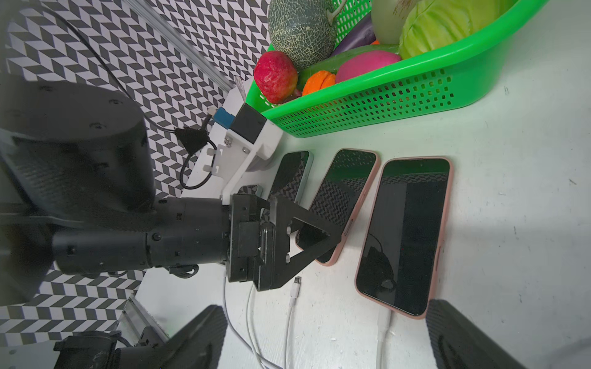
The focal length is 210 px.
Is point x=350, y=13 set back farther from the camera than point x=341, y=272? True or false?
True.
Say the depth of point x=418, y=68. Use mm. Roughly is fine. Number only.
177
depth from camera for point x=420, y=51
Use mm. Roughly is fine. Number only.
192
